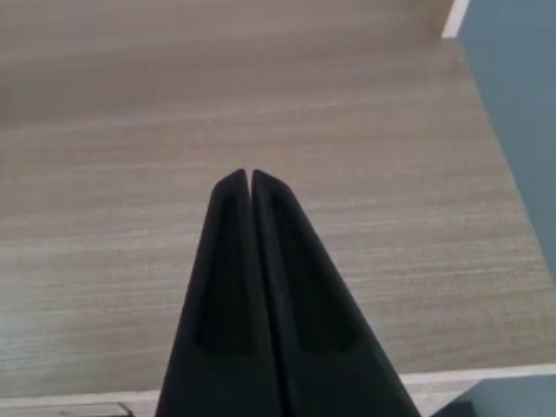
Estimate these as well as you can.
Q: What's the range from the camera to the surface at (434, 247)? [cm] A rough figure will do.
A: 45
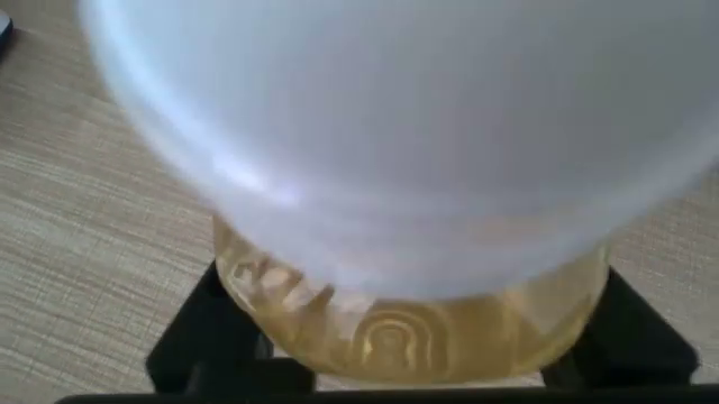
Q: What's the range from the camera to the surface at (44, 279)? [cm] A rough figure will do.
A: 17
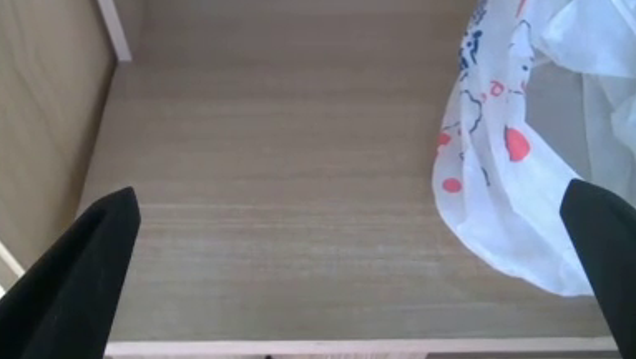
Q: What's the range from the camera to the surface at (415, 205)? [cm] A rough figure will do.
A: 50
